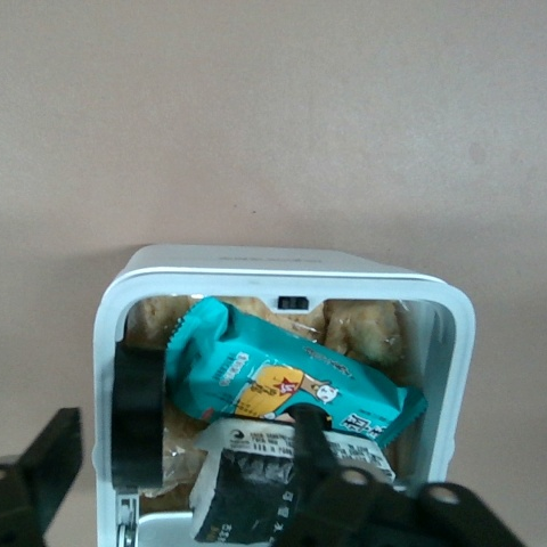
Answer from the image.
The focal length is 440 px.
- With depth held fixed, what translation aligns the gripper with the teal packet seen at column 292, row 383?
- Right 4 centimeters; up 2 centimeters
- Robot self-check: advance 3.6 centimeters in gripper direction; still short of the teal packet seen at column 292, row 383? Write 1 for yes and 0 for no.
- 0
